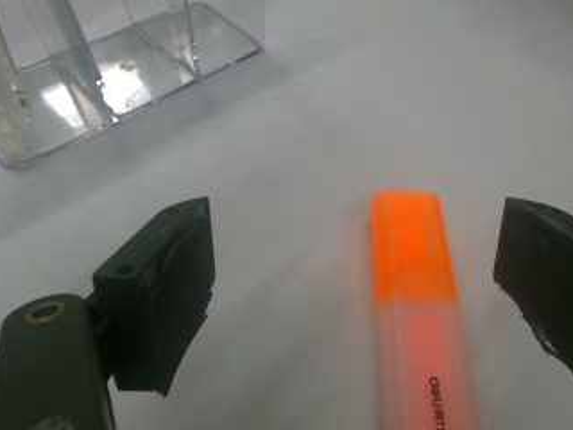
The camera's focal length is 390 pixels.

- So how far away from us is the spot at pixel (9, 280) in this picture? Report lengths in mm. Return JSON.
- {"value_mm": 128}
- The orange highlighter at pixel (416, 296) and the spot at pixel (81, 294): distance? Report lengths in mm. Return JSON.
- {"value_mm": 103}
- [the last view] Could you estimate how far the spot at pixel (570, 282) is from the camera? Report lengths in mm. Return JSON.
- {"value_mm": 68}
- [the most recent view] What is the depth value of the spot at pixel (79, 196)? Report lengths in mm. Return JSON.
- {"value_mm": 147}
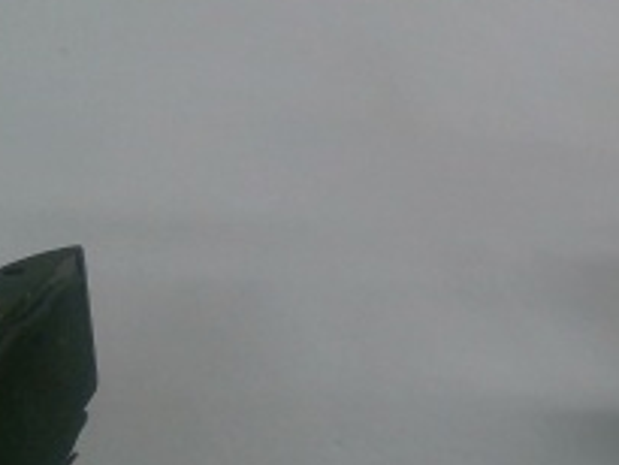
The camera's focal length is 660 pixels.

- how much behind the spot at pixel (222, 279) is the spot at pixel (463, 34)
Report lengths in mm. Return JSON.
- {"value_mm": 111}
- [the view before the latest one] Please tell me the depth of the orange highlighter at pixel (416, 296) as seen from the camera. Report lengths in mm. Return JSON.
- {"value_mm": 111}
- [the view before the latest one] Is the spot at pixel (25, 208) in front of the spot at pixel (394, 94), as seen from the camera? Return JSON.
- {"value": true}
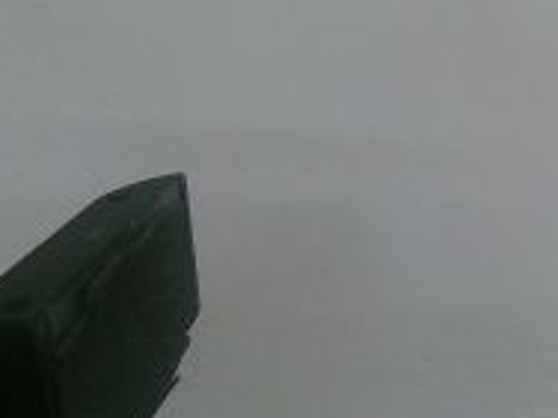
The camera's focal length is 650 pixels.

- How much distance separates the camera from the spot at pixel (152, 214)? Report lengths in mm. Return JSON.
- {"value_mm": 86}
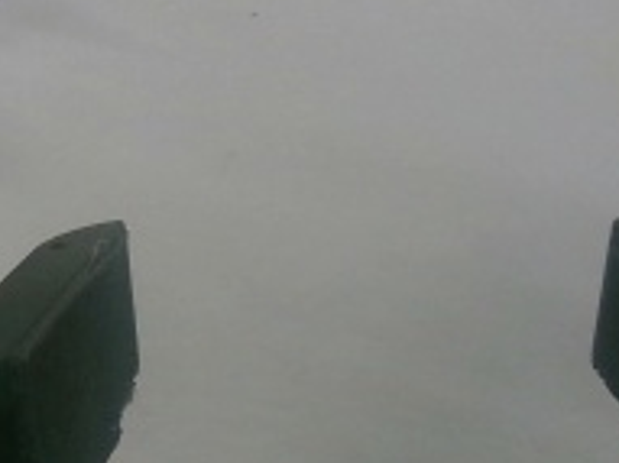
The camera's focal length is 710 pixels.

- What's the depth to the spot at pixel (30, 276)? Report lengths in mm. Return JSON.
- {"value_mm": 84}
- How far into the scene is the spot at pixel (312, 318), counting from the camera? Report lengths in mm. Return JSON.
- {"value_mm": 165}
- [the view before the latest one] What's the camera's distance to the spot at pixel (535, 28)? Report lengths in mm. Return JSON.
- {"value_mm": 239}
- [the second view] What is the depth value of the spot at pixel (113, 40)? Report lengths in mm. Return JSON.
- {"value_mm": 247}
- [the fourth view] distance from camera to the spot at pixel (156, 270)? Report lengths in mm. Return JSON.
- {"value_mm": 174}
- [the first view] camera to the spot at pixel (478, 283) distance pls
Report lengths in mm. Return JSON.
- {"value_mm": 132}
